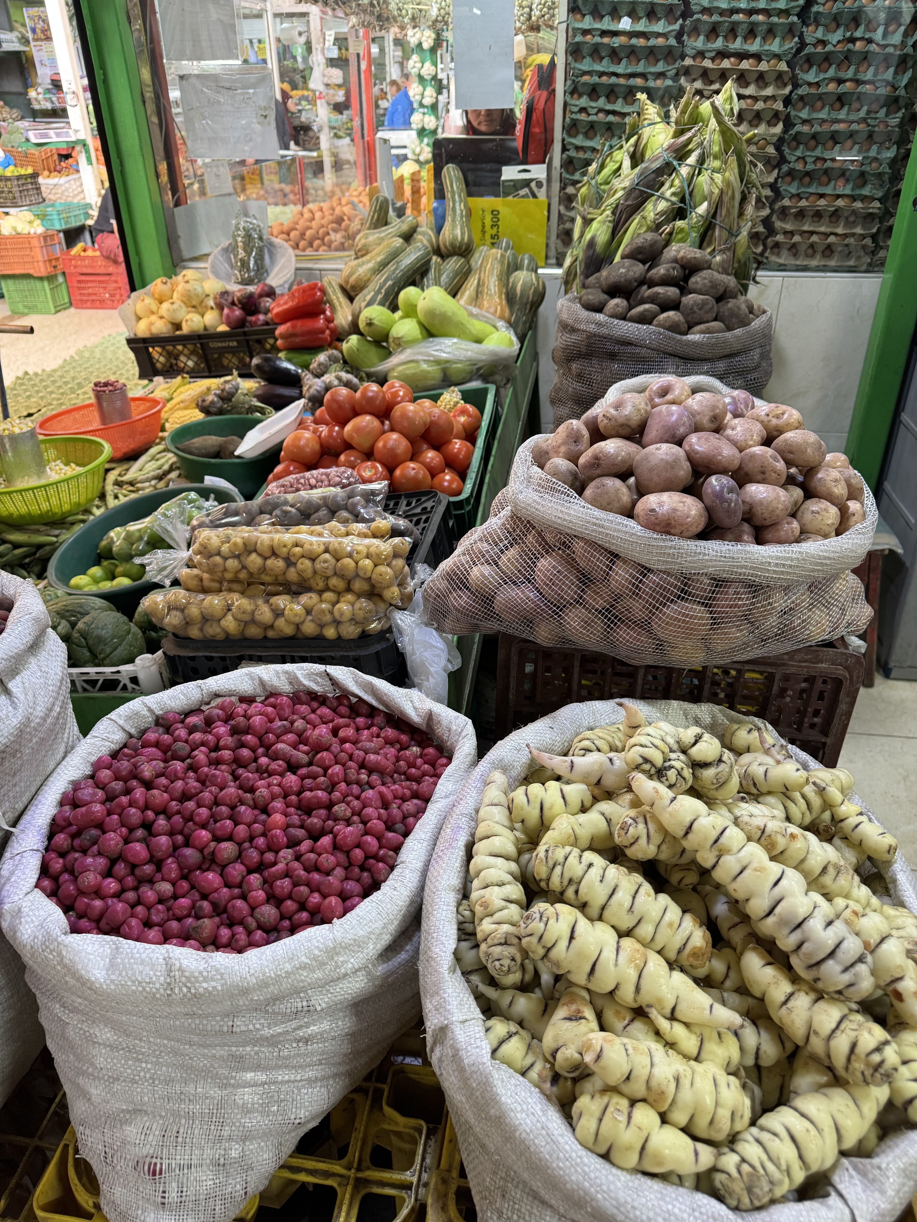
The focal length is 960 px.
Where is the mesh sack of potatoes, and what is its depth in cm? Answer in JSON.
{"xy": [641, 579], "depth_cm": 106.2}
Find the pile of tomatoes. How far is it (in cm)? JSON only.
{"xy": [385, 440], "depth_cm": 167.3}
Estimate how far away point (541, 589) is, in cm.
111.2
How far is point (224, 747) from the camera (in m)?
1.080
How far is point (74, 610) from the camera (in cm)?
143.0
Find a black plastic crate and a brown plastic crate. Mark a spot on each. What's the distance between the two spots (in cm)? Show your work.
Black plastic crate: at (283, 654), depth: about 127.3 cm
Brown plastic crate: at (741, 688), depth: about 117.0 cm
Offset across the image: about 58.0 cm
Depth offset = 127.3 - 117.0 = 10.3 cm
Total distance = sqrt(offset across the image^2 + depth offset^2) = sqrt(58.0^2 + 10.3^2) = 58.9 cm
